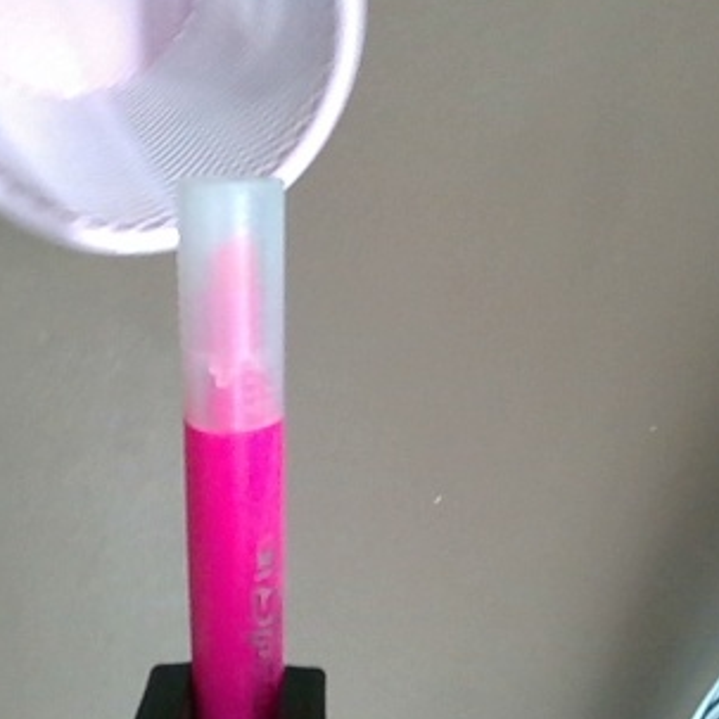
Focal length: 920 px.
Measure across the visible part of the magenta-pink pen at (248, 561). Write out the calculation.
Physical span ~ 1.5 cm
Opposite edges: (188, 561), (283, 561)
Span in pixels = 283 - 188 = 95 px
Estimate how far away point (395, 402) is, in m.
0.400
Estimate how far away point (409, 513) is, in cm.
44.6
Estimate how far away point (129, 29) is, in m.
0.267
